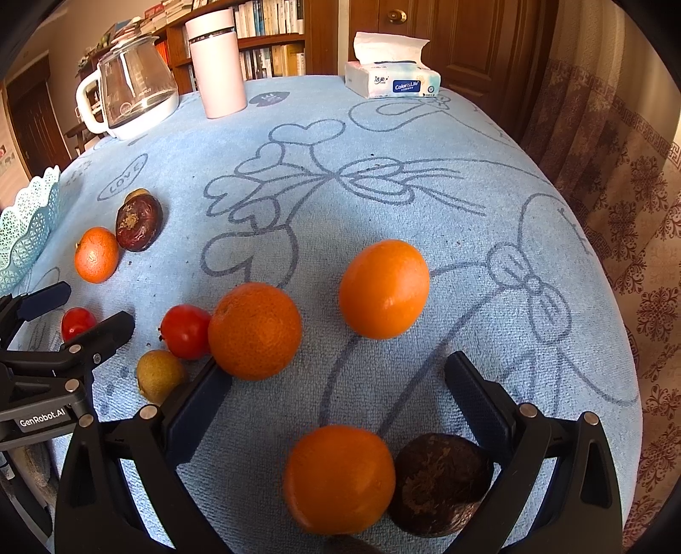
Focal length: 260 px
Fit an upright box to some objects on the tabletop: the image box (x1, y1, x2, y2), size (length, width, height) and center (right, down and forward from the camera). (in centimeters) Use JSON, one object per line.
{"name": "orange fruit", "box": [208, 283, 302, 381], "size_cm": [3.5, 3.2, 3.2], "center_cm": [-3.1, 2.5, 9.8]}
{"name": "orange fruit", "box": [338, 239, 429, 339], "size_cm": [3.6, 3.3, 3.2], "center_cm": [1.8, 0.9, 10.9]}

